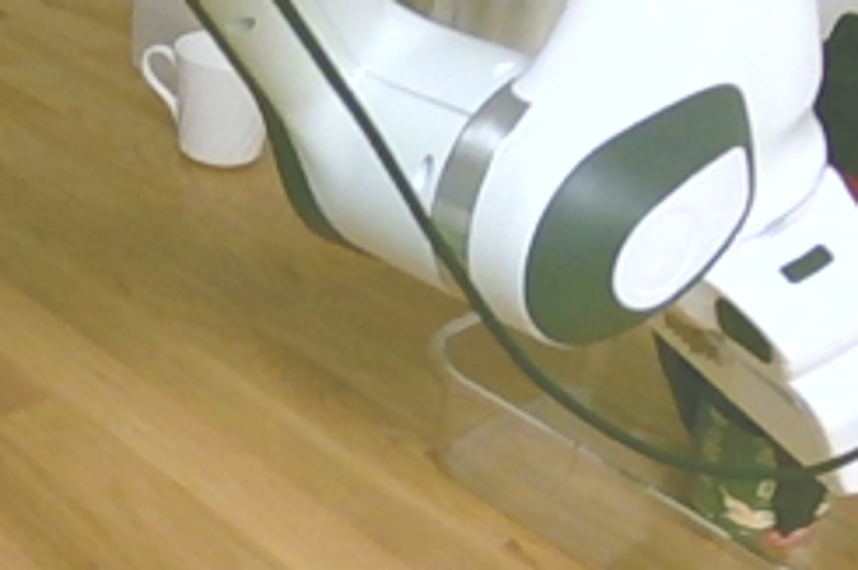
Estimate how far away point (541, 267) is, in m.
0.475
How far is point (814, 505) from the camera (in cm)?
68.3
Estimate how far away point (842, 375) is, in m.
0.548
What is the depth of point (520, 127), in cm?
47.7
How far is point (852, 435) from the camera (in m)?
0.558
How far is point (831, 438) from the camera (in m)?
0.559
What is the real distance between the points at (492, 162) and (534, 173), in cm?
1.8
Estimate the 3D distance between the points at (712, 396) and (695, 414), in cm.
1.3
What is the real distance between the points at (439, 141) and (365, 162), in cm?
3.7
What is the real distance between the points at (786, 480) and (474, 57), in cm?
27.6
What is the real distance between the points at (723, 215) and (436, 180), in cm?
10.3
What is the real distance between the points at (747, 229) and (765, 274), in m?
0.021
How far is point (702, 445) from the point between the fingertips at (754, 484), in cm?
3.4
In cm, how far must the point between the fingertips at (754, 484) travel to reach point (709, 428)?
3.8
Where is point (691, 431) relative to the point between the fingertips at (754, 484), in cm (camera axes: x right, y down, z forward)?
-3.0, -2.8, 1.0
